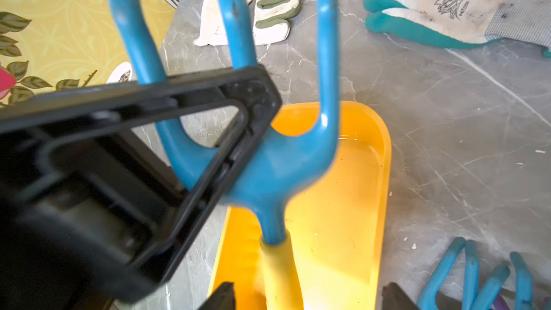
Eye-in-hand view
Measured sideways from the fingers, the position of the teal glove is 167 millimetres to the right.
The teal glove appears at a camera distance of 241 millimetres.
